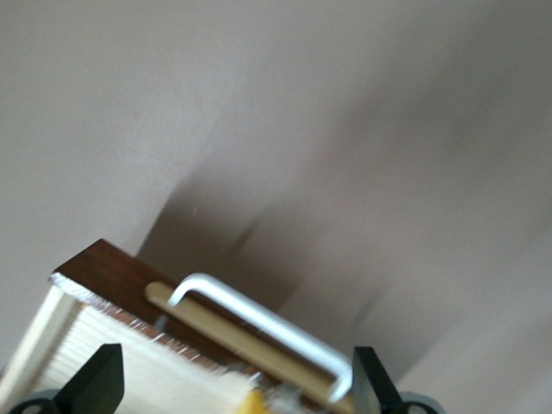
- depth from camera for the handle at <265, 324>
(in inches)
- Roughly 11.9 in from the viewpoint.
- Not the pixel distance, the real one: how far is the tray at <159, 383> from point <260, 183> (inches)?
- About 8.7 in apart.
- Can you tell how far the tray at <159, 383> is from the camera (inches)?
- The depth is 14.2 in.
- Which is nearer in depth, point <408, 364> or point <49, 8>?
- Point <49, 8>.
